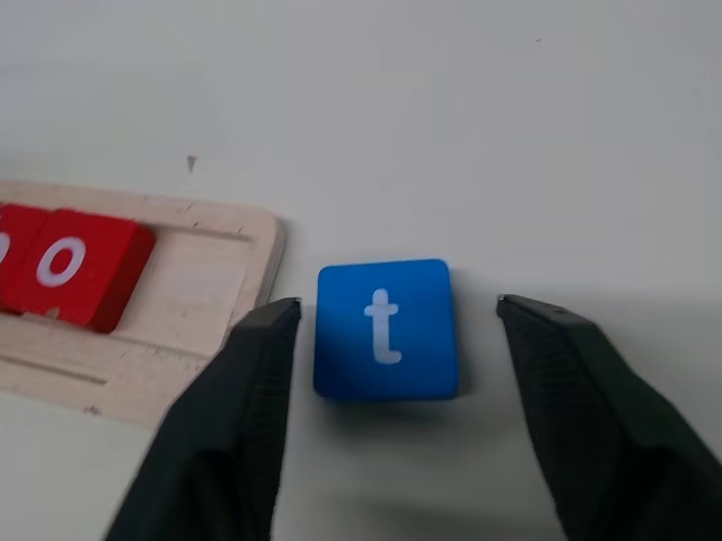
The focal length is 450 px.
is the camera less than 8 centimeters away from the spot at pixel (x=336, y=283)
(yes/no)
no
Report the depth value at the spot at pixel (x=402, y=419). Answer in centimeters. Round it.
~10 centimeters
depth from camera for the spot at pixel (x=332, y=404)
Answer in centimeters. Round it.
~10 centimeters
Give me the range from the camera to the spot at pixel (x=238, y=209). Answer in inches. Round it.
~5 inches
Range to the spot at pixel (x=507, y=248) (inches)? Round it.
~4 inches
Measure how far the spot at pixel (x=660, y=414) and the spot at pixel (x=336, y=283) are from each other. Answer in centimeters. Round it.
~7 centimeters
